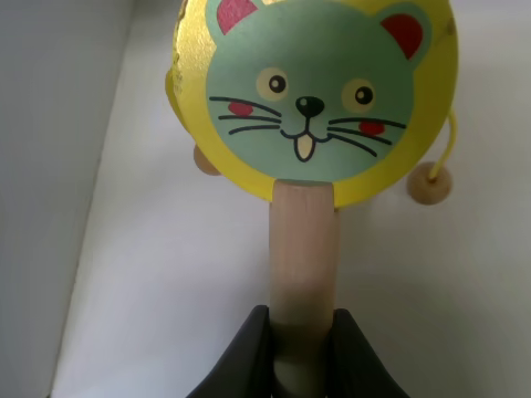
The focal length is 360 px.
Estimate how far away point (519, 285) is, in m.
0.112
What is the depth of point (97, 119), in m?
0.152
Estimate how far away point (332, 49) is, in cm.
7.1
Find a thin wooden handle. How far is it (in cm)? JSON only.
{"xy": [303, 239], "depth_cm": 8.0}
